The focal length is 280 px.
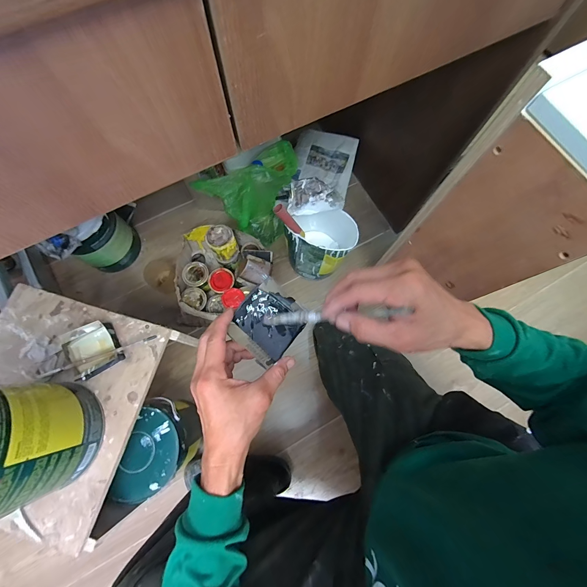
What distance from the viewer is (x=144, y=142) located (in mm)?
239

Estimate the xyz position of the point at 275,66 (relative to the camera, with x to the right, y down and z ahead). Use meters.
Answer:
(-0.015, -0.191, 0.238)

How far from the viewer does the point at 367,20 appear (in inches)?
9.51

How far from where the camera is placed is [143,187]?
27.9 centimetres

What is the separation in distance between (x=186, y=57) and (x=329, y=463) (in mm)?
815

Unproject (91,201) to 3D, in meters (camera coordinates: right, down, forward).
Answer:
(-0.189, -0.086, 0.266)

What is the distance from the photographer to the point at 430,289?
238 mm

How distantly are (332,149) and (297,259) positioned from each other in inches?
14.11

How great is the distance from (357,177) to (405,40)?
70.6 centimetres

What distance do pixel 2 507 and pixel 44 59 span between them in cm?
44.6

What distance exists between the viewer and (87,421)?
0.430m

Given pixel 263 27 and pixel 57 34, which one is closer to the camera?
pixel 57 34

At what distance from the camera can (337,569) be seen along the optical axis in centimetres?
36.8

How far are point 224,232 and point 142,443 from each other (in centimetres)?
49.7

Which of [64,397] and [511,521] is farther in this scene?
[64,397]

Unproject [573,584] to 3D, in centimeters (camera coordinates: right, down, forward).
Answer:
(17.5, 18.1, 17.6)

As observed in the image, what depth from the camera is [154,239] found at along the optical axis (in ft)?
2.998

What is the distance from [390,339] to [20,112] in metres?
0.309

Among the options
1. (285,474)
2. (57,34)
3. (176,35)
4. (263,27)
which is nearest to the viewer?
(57,34)

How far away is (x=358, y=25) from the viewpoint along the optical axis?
0.241 meters

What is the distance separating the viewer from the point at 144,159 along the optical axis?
253mm

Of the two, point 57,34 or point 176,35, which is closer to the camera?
point 57,34

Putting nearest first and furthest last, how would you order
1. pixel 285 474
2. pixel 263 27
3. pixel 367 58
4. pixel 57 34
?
1. pixel 57 34
2. pixel 263 27
3. pixel 367 58
4. pixel 285 474
